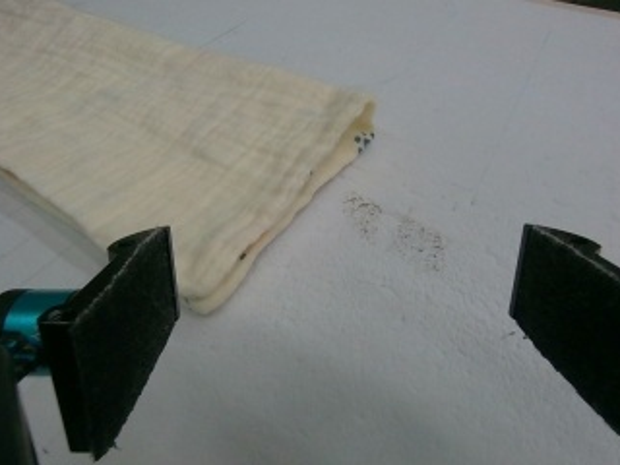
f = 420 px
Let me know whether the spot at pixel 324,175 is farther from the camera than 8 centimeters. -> yes
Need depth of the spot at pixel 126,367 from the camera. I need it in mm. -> 76 millimeters
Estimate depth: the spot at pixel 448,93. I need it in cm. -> 25.4 centimeters
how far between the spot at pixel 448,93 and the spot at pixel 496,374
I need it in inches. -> 6.8 inches
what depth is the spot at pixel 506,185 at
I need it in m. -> 0.201 meters
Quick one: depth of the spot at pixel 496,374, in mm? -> 140 millimeters
